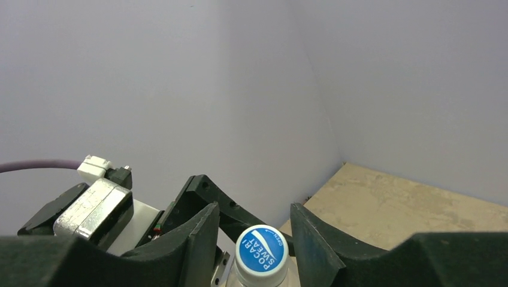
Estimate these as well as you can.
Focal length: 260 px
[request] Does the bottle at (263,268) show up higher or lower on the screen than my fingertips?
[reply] Lower.
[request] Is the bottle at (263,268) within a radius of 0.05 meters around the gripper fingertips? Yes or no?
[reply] Yes.
